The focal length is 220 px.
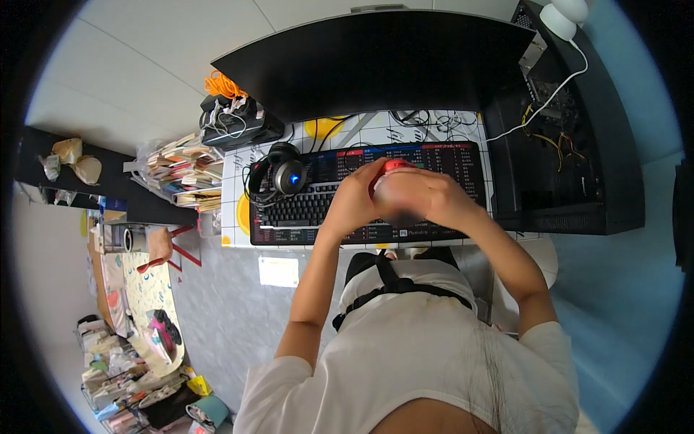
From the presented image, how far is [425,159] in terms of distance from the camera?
606 millimetres

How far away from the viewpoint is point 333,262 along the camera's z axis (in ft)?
1.150

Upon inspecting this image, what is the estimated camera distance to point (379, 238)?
2.076 feet

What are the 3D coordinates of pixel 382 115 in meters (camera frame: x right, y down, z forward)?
(0.082, -0.313, 0.646)

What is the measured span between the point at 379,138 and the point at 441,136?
0.189 metres

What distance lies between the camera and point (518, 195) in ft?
1.427

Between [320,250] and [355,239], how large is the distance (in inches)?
12.40

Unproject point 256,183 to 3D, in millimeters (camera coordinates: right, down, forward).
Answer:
(-324, -106, 672)

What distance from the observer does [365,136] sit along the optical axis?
25.61 inches

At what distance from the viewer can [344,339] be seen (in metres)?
0.252

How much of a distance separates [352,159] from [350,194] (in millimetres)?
364

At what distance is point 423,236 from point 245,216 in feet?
1.967

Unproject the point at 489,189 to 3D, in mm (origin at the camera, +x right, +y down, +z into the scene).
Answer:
(385, -78, 556)

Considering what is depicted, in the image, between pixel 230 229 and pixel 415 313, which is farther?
pixel 230 229

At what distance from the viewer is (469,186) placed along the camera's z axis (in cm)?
58.9

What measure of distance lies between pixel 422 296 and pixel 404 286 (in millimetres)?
40

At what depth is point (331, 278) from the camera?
360 millimetres

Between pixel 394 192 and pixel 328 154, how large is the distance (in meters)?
0.409

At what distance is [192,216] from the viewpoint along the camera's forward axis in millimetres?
1658
